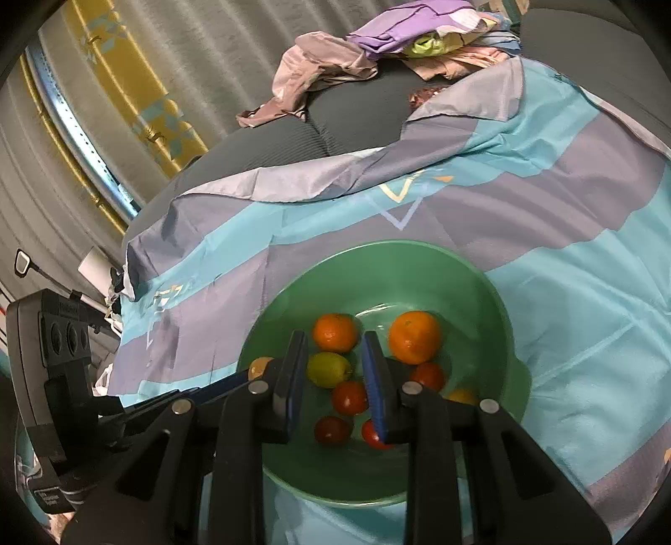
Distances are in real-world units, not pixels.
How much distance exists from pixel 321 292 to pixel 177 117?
1.070 meters

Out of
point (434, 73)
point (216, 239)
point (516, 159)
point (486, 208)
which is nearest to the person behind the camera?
point (486, 208)

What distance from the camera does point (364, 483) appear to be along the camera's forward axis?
0.131 metres

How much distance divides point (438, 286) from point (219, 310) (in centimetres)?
34.2

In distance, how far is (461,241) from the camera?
276 mm

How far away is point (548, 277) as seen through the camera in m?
0.196

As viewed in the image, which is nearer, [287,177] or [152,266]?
[287,177]

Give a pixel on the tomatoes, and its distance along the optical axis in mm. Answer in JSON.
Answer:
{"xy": [349, 396], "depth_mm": 191}

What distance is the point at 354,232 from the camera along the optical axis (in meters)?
0.368

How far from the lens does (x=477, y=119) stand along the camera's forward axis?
36.8cm

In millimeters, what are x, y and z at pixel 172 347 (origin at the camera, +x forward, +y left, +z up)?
(395, 305, -136)

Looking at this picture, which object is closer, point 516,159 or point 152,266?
point 516,159

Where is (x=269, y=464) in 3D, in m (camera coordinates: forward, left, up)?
(0.128, 0.043, -0.122)

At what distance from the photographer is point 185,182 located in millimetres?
573

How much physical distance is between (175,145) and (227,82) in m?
0.341

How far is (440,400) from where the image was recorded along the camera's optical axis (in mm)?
69

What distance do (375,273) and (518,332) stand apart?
5.75 inches

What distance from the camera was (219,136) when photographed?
34.29 inches
